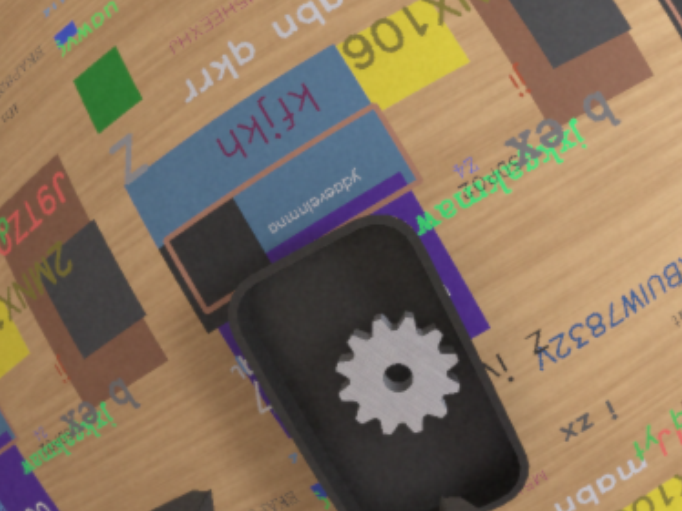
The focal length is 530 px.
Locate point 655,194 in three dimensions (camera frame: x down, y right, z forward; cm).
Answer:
(-3.2, 15.4, 22.8)

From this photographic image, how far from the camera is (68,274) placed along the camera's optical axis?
0.267 m

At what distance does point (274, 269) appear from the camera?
231 mm

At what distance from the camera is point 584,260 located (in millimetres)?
236

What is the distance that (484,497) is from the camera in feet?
0.776

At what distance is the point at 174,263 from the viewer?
0.850ft

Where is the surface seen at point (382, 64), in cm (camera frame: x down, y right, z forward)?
(-9.0, 1.8, 24.0)

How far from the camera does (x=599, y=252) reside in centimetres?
23.4

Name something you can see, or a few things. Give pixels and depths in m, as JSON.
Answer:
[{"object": "tray", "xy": [305, 382], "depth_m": 0.253}, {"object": "gear", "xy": [391, 393], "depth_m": 0.234}]

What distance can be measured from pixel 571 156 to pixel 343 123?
0.109 metres

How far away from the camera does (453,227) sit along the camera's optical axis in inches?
9.52

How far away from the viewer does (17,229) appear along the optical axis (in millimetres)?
270

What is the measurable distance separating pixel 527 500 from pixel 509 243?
13.8 cm
